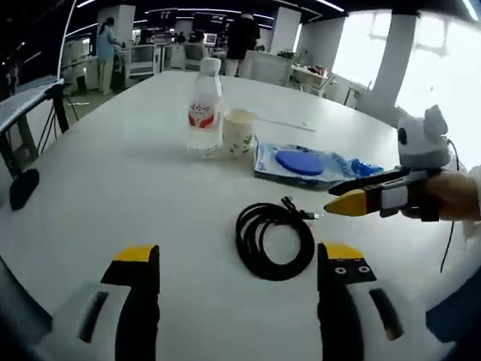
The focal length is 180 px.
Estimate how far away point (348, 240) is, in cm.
23.3
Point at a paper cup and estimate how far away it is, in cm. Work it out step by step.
Location: (237, 120)
Opposite edges: (239, 109), (239, 156)
Size in pixels = 156 - 109 = 47 px
Physical size ≈ 9.0 cm
Depth = focal length · physical size / size in pixels = 180 · 9.0 / 47 = 34.5 cm
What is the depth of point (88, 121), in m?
0.383
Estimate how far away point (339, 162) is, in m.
0.357
